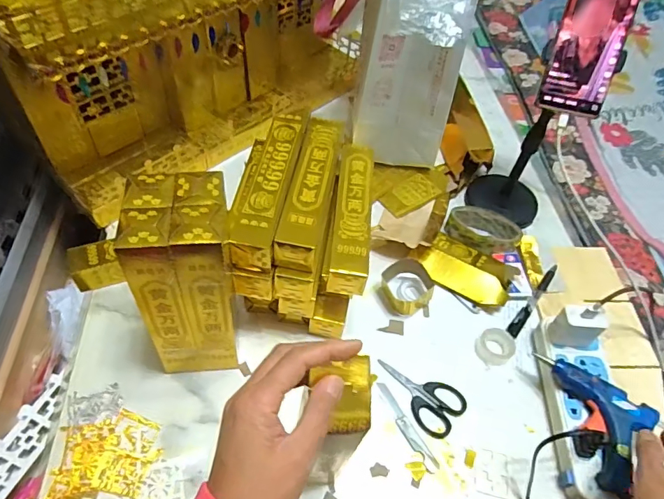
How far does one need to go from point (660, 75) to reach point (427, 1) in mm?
1380

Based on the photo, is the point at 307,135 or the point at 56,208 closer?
the point at 307,135

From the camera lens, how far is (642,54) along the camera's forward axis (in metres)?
1.589

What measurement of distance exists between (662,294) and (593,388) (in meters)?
0.699

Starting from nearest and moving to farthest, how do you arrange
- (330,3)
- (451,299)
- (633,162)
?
(451,299) < (330,3) < (633,162)

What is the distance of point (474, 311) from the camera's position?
2.029ft

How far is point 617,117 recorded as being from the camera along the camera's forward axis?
1.429m

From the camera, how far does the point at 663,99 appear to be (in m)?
1.474

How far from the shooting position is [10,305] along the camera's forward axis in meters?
0.667

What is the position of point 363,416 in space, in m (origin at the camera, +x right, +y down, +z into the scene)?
(0.021, 0.117, 0.321)

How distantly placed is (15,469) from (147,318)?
0.302m

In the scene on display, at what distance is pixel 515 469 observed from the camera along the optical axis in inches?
19.73

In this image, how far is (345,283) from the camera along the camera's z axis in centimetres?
50.9

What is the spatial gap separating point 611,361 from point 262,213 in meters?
0.460

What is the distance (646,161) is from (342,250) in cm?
117.0

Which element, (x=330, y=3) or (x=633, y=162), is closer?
(x=330, y=3)

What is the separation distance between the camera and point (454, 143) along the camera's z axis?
31.09 inches

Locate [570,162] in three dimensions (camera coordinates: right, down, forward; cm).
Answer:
(65.1, -23.6, 130.6)

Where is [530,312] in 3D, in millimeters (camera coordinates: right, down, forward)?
(261, 83, 619)

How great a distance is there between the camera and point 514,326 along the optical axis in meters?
0.609

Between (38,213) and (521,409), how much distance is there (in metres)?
0.782

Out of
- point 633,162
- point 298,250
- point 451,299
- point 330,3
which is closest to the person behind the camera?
point 298,250
